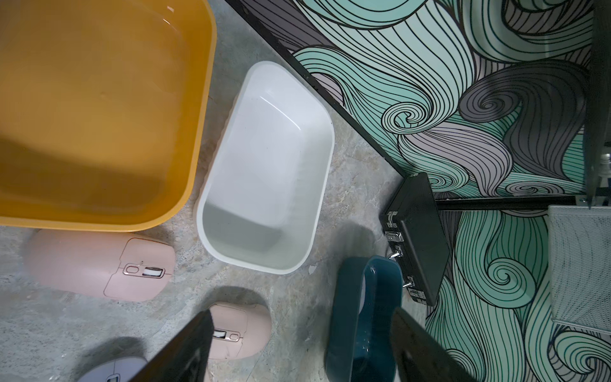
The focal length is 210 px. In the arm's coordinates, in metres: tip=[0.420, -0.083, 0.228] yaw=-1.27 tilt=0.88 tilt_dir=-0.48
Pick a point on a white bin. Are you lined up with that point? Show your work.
White bin: pixel (257, 206)
Where the gripper would land if it went straight down: (186, 256)
Gap right in the picture ≈ 0.095 m
Gap up in the picture ≈ 0.060 m
Picture right, in the arm's axes = (cos(yaw), sin(yaw)) = (cos(-1.27), sin(-1.27)) = (0.296, -0.955)
Picture up, in the arm's axes = (-sin(yaw), cos(yaw)) = (0.955, 0.296)
Move = gap right * picture right + gap up * picture up = 0.095 * (0.296, -0.955) + 0.060 * (0.955, 0.296) = (0.085, -0.073) m
Goal = tip + move = (0.420, -0.083) + (0.085, -0.073) = (0.505, -0.156) m
Length of the move = sqrt(0.085^2 + (-0.073)^2) = 0.112 m
Lined up (within 0.02 m)? 0.112 >= 0.02, so no
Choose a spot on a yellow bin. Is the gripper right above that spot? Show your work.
Yellow bin: pixel (107, 65)
Where the gripper would land if it went straight down: (186, 256)
Gap right in the picture ≈ -0.084 m
Gap up in the picture ≈ 0.187 m
Picture right, in the arm's axes = (cos(yaw), sin(yaw)) = (cos(-1.27), sin(-1.27)) = (0.296, -0.955)
Picture up, in the arm's axes = (-sin(yaw), cos(yaw)) = (0.955, 0.296)
Move = gap right * picture right + gap up * picture up = -0.084 * (0.296, -0.955) + 0.187 * (0.955, 0.296) = (0.154, 0.136) m
Goal = tip + move = (0.420, -0.083) + (0.154, 0.136) = (0.574, 0.053) m
Length of the move = sqrt(0.154^2 + 0.136^2) = 0.205 m
Lined up (within 0.02 m)? 0.205 >= 0.02, so no
